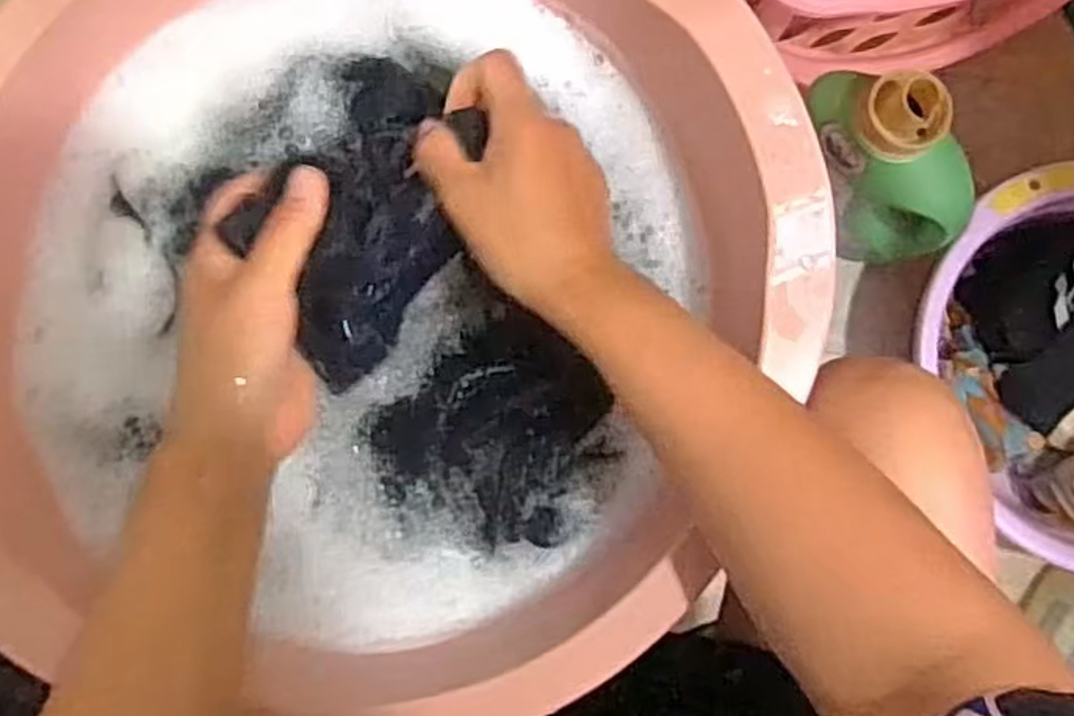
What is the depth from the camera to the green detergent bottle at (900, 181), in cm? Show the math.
Edges: (850, 72), (895, 265)
Physical size across the line of sight ≈ 16.4 cm
Size in the image = √((895 - 850)² + (265 - 72)²) = 198 px
Focal length ≈ 950 px
Depth = focal length · physical size / size in the image = 950 · 16.4 / 198 = 78.7 cm
